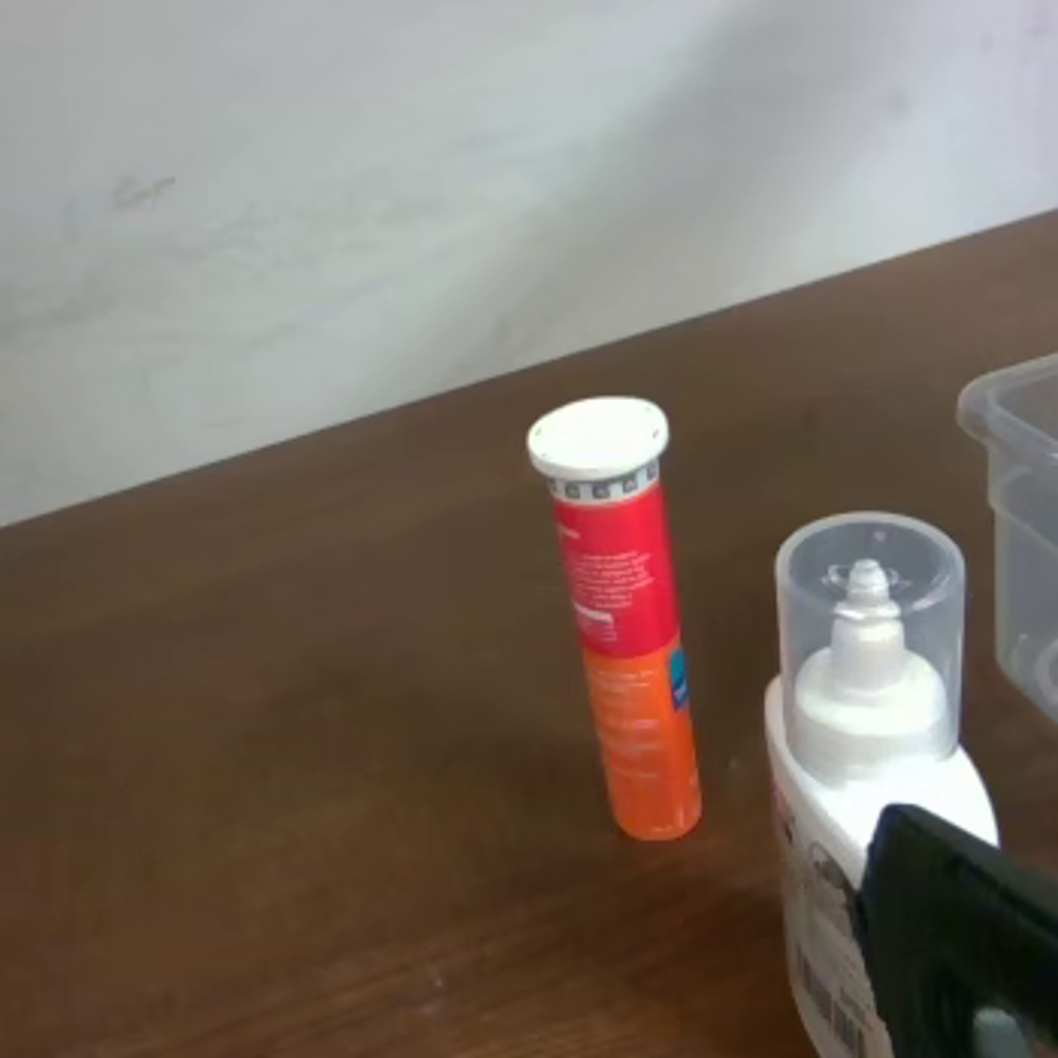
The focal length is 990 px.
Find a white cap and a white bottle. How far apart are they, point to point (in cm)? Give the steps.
White cap: at (597, 436), depth ≈ 24.1 cm
White bottle: at (866, 754), depth ≈ 18.0 cm
Difference in the image plane ≈ 7.4 cm
Depth difference = 24.1 - 18.0 = 6.1 cm
Straight-line distance = √(difference in the image plane² + depth difference²) = √(7.4² + 6.1²) = 9.6 cm
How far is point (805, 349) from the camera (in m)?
0.563
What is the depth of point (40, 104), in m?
0.525
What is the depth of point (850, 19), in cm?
57.4
